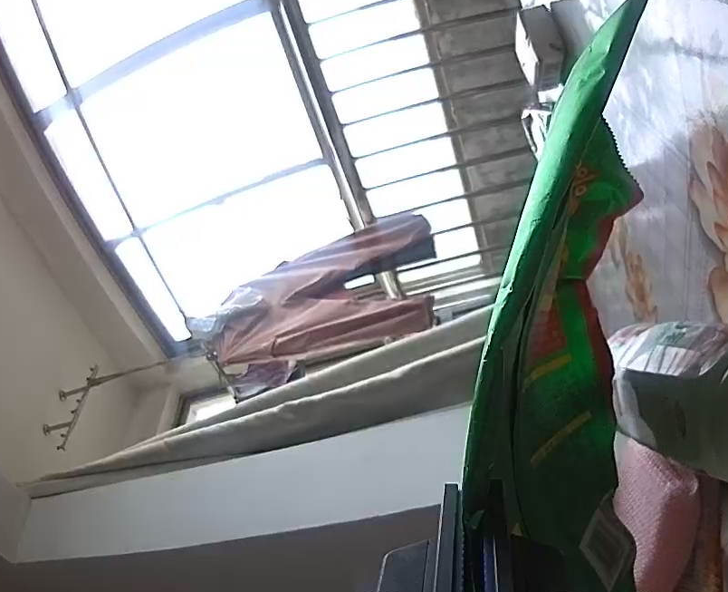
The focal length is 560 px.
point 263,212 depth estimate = 2.53 metres
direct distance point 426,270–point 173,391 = 1.53 metres
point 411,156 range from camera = 2.23 metres
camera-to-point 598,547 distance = 0.12 metres
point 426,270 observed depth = 2.55 metres
